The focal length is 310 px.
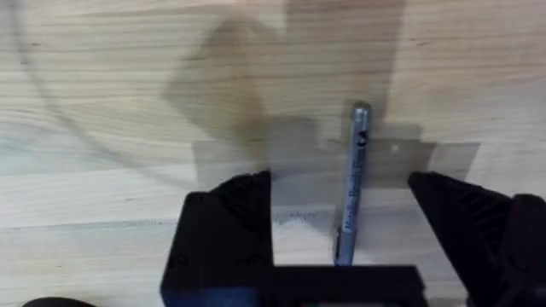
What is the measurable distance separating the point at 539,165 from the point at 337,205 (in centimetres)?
13.3

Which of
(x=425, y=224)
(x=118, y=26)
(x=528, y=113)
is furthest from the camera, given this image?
(x=425, y=224)

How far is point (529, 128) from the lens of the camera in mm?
189

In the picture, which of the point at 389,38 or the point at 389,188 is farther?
the point at 389,188

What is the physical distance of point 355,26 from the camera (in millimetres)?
157

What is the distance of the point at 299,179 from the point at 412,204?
3.33 inches

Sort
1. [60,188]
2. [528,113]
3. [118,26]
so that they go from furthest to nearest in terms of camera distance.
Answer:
[60,188], [528,113], [118,26]

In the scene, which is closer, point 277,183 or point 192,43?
point 192,43

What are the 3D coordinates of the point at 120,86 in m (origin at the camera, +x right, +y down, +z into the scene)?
(-0.083, -0.039, 0.172)

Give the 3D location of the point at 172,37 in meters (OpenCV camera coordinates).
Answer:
(-0.050, -0.061, 0.159)

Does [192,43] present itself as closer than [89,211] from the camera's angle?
Yes

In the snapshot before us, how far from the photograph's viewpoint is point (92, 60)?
0.539ft

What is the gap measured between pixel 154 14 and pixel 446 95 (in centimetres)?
16.3

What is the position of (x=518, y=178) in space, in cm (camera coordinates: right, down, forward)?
(16.7, 1.5, 20.9)

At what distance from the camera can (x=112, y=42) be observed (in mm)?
160

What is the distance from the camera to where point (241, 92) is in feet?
0.573

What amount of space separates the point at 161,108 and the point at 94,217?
107 millimetres

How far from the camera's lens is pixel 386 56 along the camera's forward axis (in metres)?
0.165

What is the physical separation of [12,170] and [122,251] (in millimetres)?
94

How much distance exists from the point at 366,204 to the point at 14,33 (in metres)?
0.228

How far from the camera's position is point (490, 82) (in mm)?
173

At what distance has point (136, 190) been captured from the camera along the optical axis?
0.695 ft

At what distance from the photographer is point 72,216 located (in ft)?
0.735
